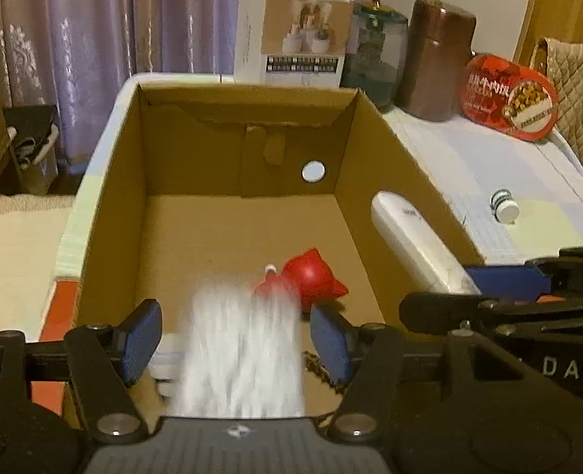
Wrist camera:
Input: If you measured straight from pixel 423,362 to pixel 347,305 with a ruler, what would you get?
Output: 25.6 cm
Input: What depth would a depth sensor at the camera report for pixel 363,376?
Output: 8.1 cm
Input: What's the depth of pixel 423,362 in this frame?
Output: 9.4 cm
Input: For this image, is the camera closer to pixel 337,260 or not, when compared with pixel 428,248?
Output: no
